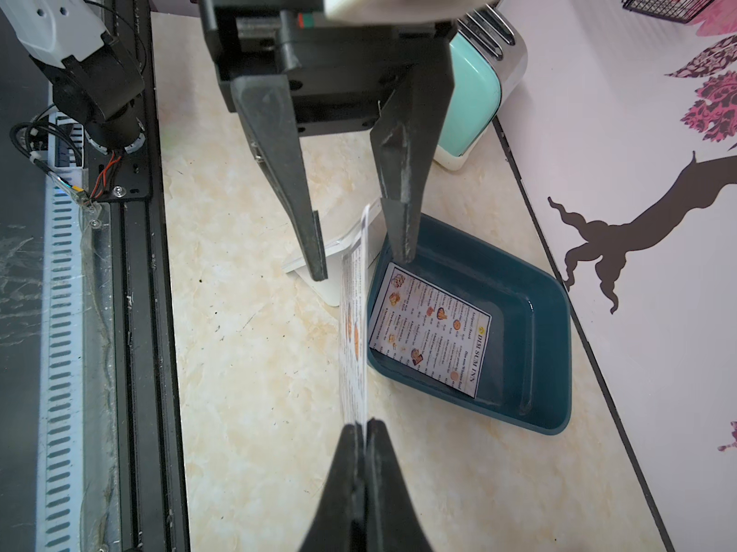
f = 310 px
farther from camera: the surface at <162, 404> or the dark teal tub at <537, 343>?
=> The dark teal tub at <537, 343>
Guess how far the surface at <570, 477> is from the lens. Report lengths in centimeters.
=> 53.8 cm
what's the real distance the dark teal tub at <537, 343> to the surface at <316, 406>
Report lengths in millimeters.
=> 407 mm
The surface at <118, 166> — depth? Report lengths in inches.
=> 17.0 in
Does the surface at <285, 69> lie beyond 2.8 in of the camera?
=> Yes
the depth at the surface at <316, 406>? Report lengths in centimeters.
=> 43.9 cm
